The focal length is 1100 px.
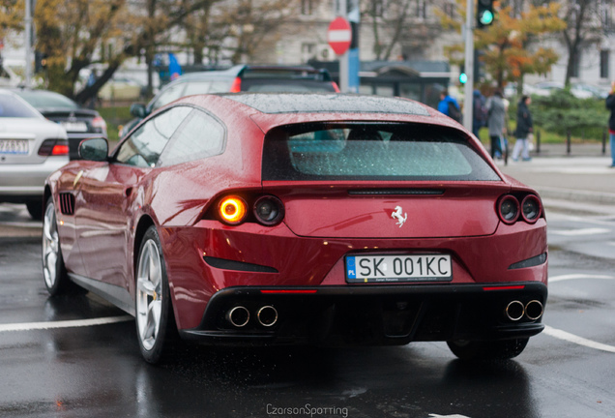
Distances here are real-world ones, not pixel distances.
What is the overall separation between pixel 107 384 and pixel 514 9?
2036 inches

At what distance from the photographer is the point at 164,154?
609 cm

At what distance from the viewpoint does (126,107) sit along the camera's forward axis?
46.1 metres

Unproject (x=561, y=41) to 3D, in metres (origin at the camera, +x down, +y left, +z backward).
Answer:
(-9.20, -13.92, -60.28)

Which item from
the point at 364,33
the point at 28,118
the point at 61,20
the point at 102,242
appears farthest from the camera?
the point at 364,33

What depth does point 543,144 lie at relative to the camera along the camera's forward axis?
35.9 m

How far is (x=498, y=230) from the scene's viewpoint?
519cm

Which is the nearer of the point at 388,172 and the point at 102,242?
the point at 388,172

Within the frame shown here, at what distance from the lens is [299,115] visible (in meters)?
5.36

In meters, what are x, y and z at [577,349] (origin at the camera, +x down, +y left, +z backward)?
(0.80, -1.53, -6.22)

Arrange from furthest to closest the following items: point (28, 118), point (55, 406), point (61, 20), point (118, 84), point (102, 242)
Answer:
1. point (118, 84)
2. point (61, 20)
3. point (28, 118)
4. point (102, 242)
5. point (55, 406)

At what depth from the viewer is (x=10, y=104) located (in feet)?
43.2

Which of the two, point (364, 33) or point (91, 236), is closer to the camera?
point (91, 236)

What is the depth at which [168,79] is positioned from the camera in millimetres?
40156

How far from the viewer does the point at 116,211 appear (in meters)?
6.32

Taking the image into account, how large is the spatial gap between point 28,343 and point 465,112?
16865 millimetres

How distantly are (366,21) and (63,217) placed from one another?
2341 inches

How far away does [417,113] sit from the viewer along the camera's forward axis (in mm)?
5656

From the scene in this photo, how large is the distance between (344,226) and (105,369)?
156 centimetres

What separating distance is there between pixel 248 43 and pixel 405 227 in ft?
117

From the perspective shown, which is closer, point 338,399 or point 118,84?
point 338,399

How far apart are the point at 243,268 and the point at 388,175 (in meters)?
0.82

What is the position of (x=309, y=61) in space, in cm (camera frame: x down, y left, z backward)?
(-502, -8, -3744)
